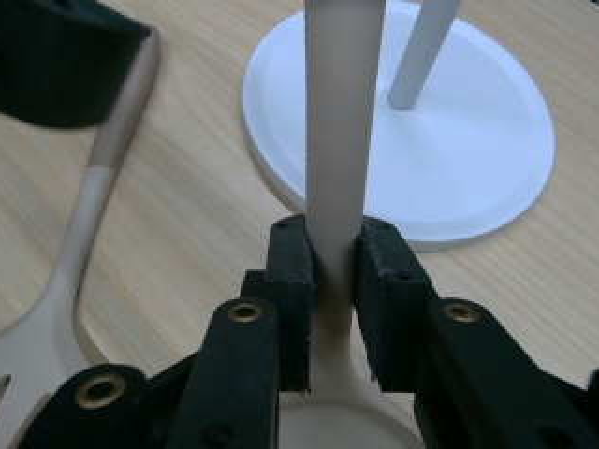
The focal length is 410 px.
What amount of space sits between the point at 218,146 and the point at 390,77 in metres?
0.127

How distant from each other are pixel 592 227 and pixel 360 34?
259 millimetres

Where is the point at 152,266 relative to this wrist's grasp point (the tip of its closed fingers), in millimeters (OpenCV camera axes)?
(-85, 14, 101)

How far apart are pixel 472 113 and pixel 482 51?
0.063 meters

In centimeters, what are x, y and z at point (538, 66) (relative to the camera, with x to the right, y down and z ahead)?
(18.6, -12.3, 31.7)

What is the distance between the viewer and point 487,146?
0.846 ft

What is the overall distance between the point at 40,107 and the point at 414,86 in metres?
0.202

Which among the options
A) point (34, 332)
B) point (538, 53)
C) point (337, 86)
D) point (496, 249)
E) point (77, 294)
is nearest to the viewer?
point (337, 86)

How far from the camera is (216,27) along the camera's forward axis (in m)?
0.300

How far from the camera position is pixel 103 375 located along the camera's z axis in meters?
0.060

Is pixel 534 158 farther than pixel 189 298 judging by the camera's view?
Yes

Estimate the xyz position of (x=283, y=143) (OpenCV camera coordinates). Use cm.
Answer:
(-1.0, -4.9, 24.5)

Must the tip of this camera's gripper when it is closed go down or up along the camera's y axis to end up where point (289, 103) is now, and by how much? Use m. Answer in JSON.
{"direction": "up", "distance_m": 0.086}

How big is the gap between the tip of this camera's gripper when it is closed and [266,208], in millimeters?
127

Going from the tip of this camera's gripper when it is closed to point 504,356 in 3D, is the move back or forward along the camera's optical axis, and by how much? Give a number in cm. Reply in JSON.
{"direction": "back", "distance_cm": 5.2}

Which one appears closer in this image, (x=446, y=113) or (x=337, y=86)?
(x=337, y=86)

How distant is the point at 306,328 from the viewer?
0.246 ft

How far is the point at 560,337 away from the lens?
21.9cm

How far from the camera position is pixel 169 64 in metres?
0.278

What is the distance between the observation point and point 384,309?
75 mm

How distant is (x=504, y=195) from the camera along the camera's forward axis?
0.793ft

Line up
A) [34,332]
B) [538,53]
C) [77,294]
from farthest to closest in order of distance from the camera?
[538,53]
[77,294]
[34,332]

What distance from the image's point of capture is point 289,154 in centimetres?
24.1

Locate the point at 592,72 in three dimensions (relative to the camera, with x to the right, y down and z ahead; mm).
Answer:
(231, -120, 321)

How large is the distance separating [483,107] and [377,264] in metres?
0.238
